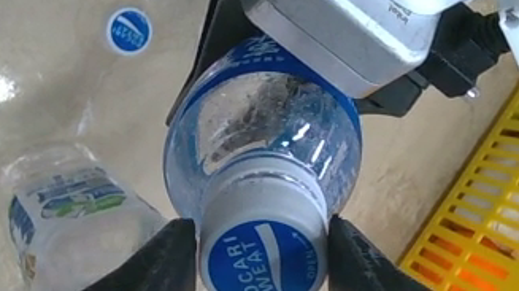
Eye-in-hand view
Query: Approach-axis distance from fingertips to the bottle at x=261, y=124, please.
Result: Roughly 30 millimeters
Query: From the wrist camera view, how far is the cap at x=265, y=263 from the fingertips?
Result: Roughly 11 millimeters
